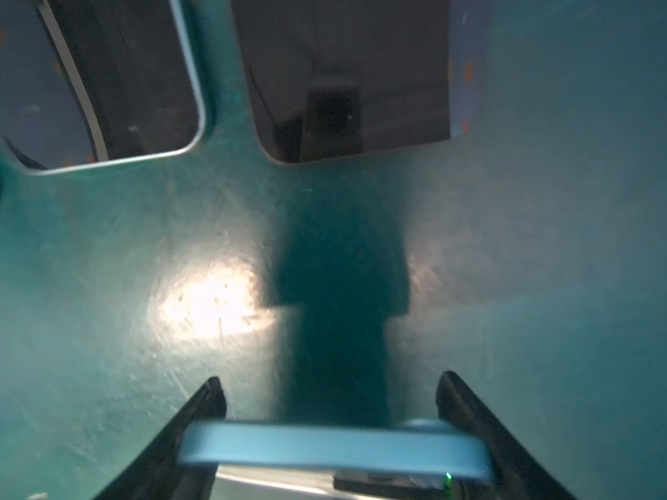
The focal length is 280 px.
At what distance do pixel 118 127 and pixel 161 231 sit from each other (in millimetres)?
36

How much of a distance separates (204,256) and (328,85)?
74mm

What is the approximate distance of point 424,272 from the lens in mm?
113

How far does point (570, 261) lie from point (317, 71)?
0.115 m

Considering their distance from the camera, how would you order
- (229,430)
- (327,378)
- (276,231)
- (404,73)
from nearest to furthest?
(229,430), (404,73), (276,231), (327,378)

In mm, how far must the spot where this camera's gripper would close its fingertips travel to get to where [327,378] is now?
37

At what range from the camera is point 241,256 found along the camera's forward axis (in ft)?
0.356

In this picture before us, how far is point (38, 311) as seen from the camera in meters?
0.117

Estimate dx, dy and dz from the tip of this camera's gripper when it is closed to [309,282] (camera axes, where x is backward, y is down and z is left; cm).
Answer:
(-1.6, -3.2, 0.6)

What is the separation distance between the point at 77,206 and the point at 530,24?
162 mm

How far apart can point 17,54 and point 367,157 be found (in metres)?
0.111

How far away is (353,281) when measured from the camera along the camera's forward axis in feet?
0.373

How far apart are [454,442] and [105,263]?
0.129 metres

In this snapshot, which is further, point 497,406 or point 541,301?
point 497,406

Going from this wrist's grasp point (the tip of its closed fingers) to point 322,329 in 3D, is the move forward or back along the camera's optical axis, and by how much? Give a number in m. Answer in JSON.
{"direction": "forward", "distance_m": 0.025}

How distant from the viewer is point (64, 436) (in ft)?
0.475

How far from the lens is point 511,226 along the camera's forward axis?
0.348 ft

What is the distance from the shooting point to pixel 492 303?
11.9 centimetres

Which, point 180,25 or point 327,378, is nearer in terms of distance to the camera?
point 180,25

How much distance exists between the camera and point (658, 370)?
0.133 m

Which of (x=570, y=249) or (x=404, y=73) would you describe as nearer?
(x=404, y=73)

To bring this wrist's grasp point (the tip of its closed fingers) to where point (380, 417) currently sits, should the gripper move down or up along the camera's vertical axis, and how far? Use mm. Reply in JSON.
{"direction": "down", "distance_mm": 32}

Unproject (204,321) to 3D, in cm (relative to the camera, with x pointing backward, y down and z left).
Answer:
(-12.0, 2.8, 5.6)

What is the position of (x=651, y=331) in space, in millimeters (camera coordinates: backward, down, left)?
(-125, 32, -133)

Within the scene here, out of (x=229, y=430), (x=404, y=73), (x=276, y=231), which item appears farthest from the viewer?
(x=276, y=231)

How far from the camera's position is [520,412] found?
0.142 metres

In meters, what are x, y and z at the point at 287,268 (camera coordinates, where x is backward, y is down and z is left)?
(-0.111, 0.006, 0.019)
